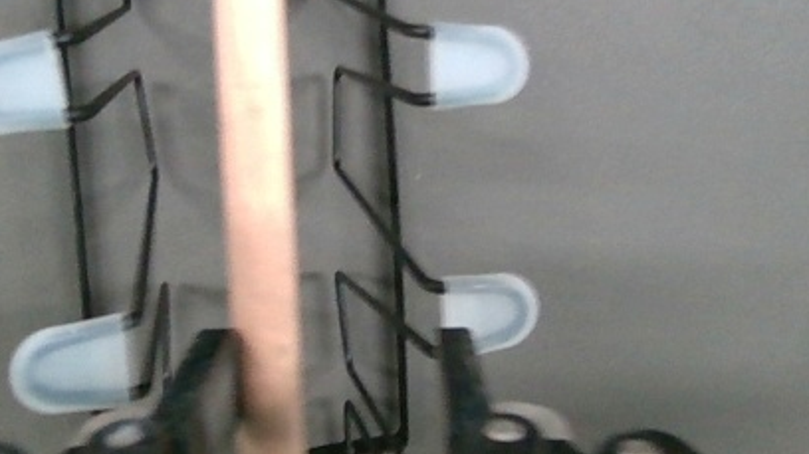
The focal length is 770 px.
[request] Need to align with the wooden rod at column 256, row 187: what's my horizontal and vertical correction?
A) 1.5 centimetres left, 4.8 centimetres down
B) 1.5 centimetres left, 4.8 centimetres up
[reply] B
